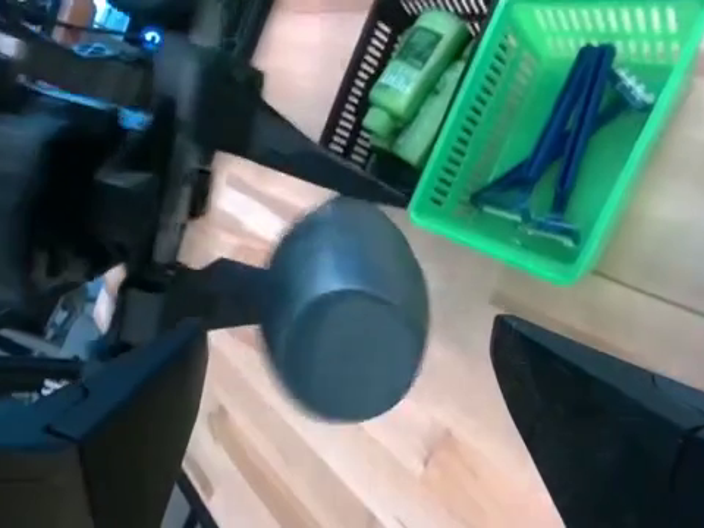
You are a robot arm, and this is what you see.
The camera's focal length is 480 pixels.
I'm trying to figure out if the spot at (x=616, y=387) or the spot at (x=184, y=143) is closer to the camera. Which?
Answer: spot at (x=616, y=387)
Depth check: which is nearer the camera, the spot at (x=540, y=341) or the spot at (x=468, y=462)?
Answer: spot at (x=540, y=341)
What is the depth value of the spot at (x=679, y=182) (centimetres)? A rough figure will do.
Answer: 27
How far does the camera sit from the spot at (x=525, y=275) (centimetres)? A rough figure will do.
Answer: 32
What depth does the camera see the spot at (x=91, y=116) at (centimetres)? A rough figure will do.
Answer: 15
